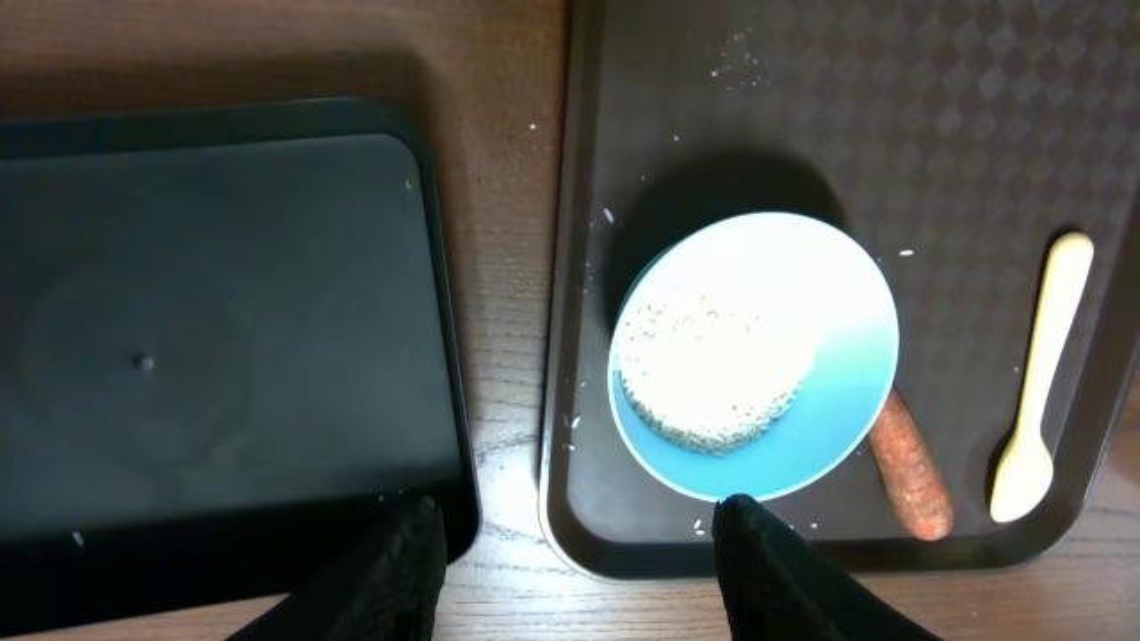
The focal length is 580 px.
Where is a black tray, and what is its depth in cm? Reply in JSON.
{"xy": [212, 321], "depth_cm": 24.0}
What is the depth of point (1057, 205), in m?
0.28
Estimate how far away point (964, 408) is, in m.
0.30
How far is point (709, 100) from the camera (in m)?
0.24
